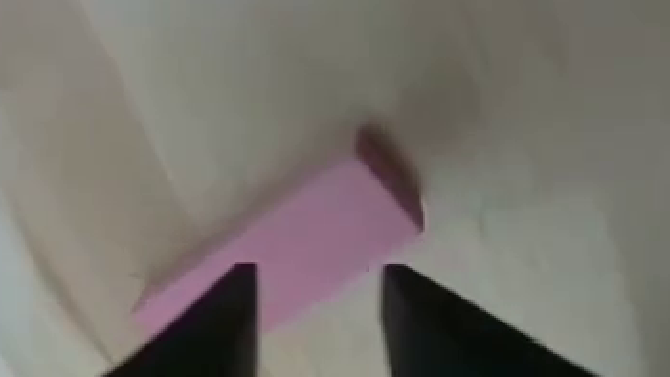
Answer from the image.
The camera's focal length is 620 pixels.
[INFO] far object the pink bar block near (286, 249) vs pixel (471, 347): The pink bar block near (286, 249).
